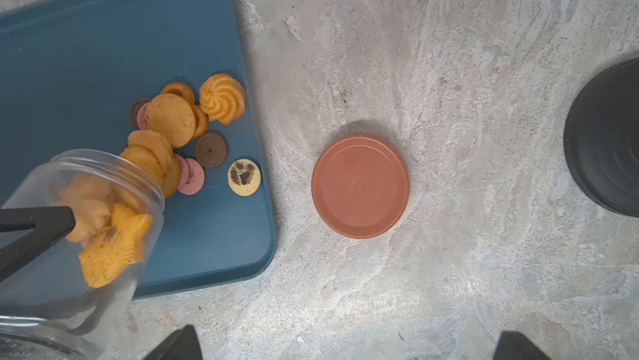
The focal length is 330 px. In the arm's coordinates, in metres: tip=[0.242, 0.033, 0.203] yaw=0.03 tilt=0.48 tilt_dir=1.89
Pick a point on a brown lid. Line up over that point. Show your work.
Brown lid: at (360, 185)
Spot straight below the gripper: (378, 223)
Error right in the picture ≈ -0.015 m
Error up in the picture ≈ 0.029 m
Picture right, in the arm's axes = (cos(yaw), sin(yaw)) = (cos(0.03), sin(0.03)) = (1.000, 0.030)
Picture up, in the arm's axes = (-sin(yaw), cos(yaw)) = (-0.030, 1.000)
Move = error right · picture right + error up · picture up = -0.015 · (1.000, 0.030) + 0.029 · (-0.030, 1.000) = (-0.016, 0.029) m
New position = tip + move = (0.242, 0.033) + (-0.016, 0.029) = (0.226, 0.062) m
Distance to move = √((-0.016)² + 0.029²) = 0.033 m
Lined up already (within 0.02 m)? 0.033 ≥ 0.02, so no
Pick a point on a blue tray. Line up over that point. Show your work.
Blue tray: at (44, 61)
Spot straight below the gripper: (378, 223)
Error right in the picture ≈ -0.326 m
Error up in the picture ≈ 0.136 m
Picture right, in the arm's axes = (cos(yaw), sin(yaw)) = (cos(0.03), sin(0.03)) = (1.000, 0.030)
Picture up, in the arm's axes = (-sin(yaw), cos(yaw)) = (-0.030, 1.000)
Move = error right · picture right + error up · picture up = -0.326 · (1.000, 0.030) + 0.136 · (-0.030, 1.000) = (-0.330, 0.126) m
New position = tip + move = (0.242, 0.033) + (-0.330, 0.126) = (-0.088, 0.159) m
Distance to move = √((-0.330)² + 0.126²) = 0.353 m
Lined up already (within 0.02 m)? 0.353 ≥ 0.02, so no
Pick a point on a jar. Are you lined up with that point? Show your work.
Jar: at (60, 249)
Spot straight below the gripper: (378, 223)
Error right in the picture ≈ -0.180 m
Error up in the picture ≈ -0.001 m
Picture right, in the arm's axes = (cos(yaw), sin(yaw)) = (cos(0.03), sin(0.03)) = (1.000, 0.030)
Picture up, in the arm's axes = (-sin(yaw), cos(yaw)) = (-0.030, 1.000)
Move = error right · picture right + error up · picture up = -0.180 · (1.000, 0.030) + (-0.001) · (-0.030, 1.000) = (-0.180, -0.006) m
New position = tip + move = (0.242, 0.033) + (-0.180, -0.006) = (0.062, 0.027) m
Distance to move = √((-0.180)² + (-0.006)²) = 0.180 m
Lined up (within 0.02 m)? 0.180 ≥ 0.02, so no
